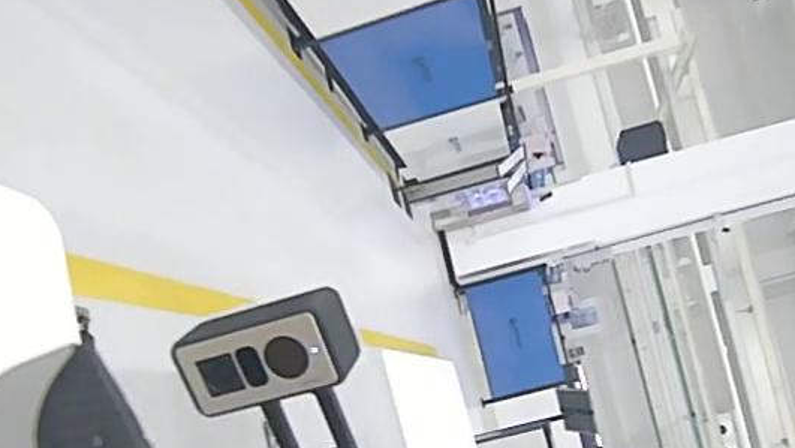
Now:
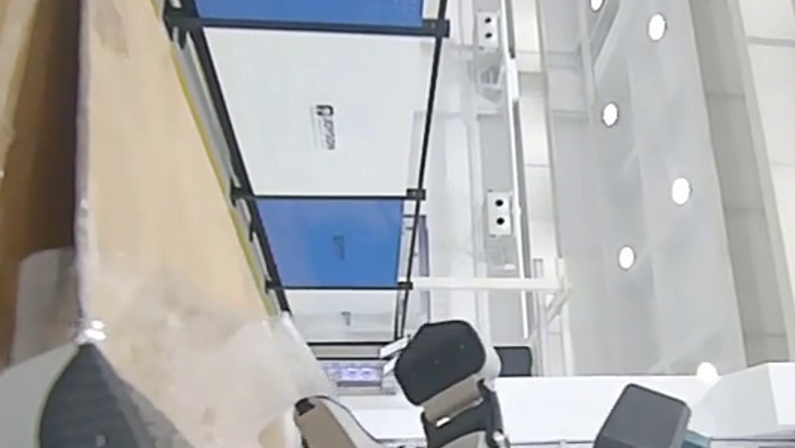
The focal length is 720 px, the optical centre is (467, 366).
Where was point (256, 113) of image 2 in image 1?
out of view
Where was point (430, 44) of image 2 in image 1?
out of view
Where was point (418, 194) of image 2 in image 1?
out of view
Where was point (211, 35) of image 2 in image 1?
out of view
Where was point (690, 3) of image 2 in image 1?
out of view
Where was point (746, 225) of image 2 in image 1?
out of view
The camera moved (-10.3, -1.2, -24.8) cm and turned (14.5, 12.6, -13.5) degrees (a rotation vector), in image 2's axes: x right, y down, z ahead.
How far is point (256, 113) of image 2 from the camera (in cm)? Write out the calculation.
Same point in image 1: out of view, so can't triangulate
Depth ~ 343.2 cm
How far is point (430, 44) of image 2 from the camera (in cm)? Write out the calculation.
Same point in image 1: out of view, so can't triangulate
Depth ~ 305.9 cm
